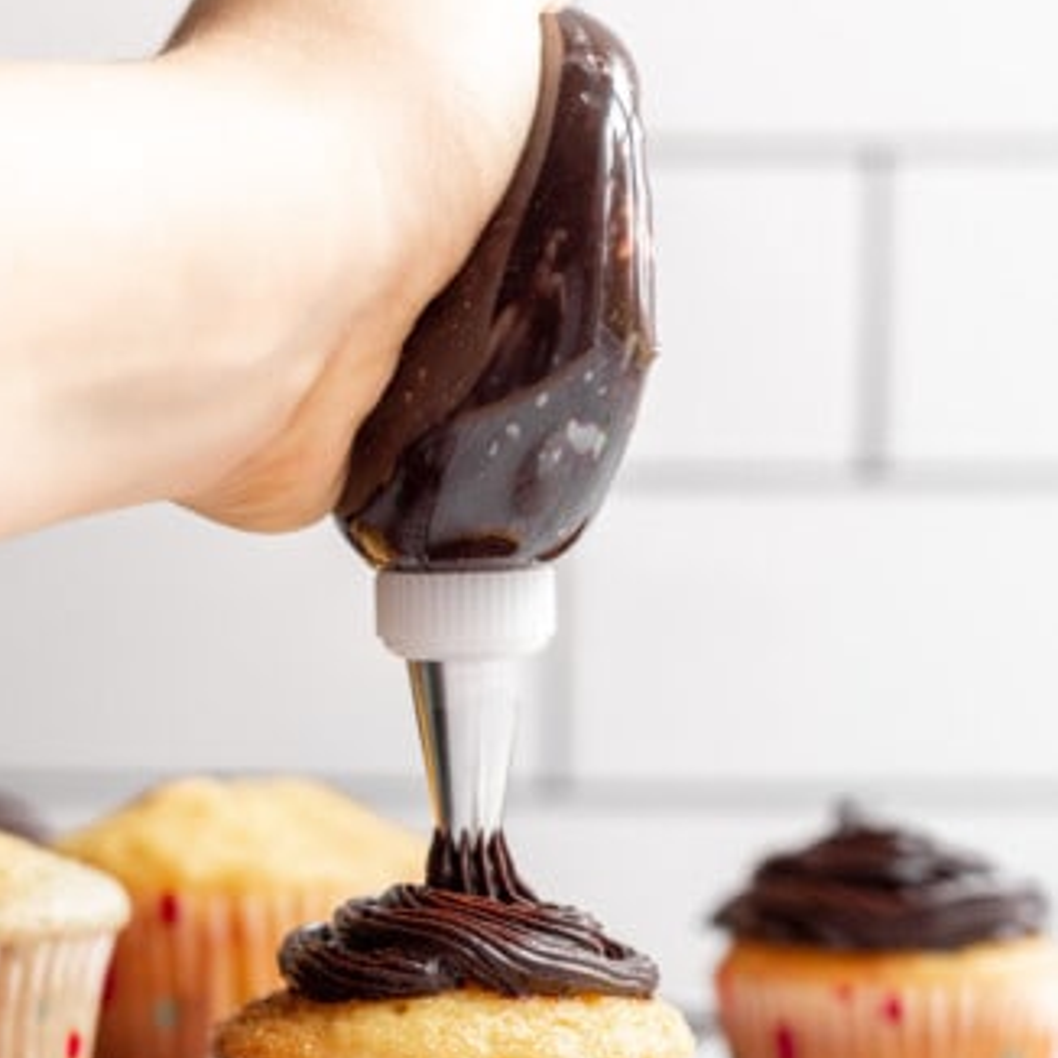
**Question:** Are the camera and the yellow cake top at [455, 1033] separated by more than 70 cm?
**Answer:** Nope

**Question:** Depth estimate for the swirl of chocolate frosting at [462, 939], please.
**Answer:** 57.2 cm

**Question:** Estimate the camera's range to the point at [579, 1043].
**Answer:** 57.2 cm

